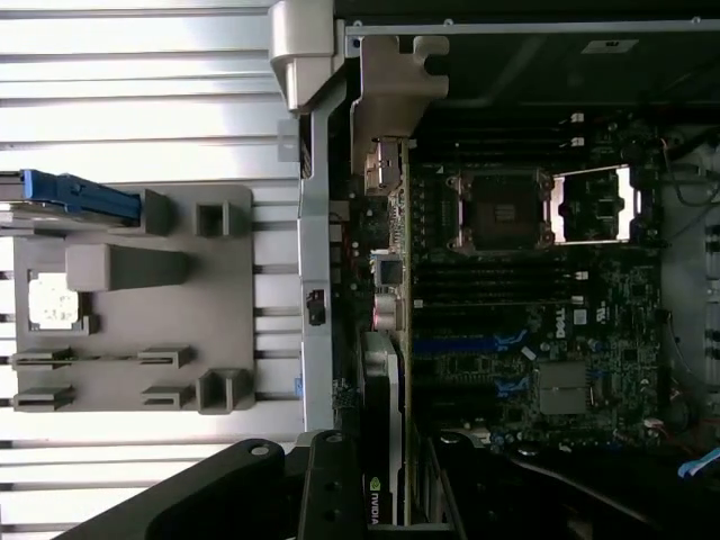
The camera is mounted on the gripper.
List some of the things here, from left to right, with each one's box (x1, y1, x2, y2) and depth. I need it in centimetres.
silver CPU chip: [28, 272, 80, 330]; 38.8 cm
green computer motherboard: [404, 164, 663, 449]; 39.6 cm

